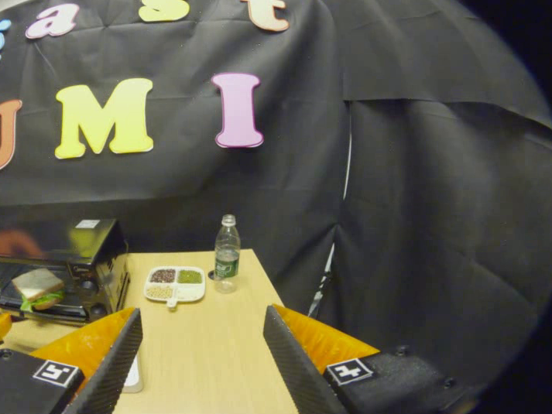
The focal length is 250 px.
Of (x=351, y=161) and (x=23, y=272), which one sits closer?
(x=23, y=272)

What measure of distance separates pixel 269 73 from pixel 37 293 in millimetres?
975

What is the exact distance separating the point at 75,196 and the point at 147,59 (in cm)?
58.8

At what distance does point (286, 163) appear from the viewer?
0.841 meters

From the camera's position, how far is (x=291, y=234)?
0.919 m

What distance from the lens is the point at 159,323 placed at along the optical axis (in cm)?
43.8

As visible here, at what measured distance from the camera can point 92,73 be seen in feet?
1.766

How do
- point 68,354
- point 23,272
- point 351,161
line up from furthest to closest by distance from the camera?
1. point 351,161
2. point 23,272
3. point 68,354

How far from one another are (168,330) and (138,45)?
0.962m

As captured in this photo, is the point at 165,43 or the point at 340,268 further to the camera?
the point at 340,268

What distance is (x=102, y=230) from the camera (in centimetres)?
44.5

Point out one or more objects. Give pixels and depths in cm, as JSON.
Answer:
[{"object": "divided snack tray", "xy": [175, 282], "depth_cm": 58.4}]

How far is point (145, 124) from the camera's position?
2.170 ft

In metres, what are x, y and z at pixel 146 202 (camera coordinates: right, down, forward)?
(-0.409, -0.019, 0.719)

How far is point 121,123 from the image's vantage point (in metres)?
0.633

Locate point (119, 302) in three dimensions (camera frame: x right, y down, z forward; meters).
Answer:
(-0.328, 0.246, 0.430)

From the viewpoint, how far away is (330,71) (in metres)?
0.793

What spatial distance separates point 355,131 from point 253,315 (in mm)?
738
